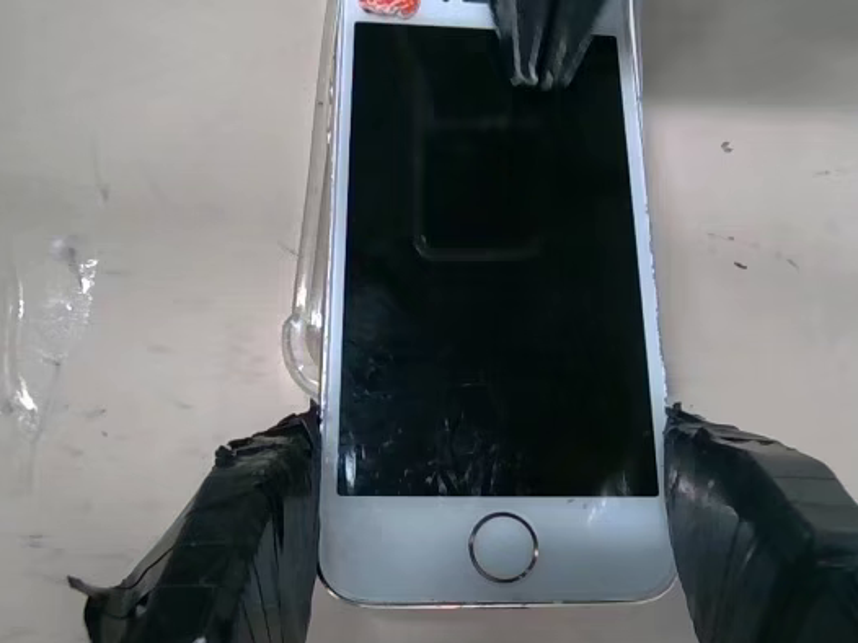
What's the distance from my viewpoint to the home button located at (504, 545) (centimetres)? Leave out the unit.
9.7
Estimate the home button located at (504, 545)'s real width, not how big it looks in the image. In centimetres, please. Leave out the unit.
1.0
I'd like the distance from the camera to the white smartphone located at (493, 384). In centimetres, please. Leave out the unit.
10.3
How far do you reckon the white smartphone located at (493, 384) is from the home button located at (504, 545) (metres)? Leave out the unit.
0.025
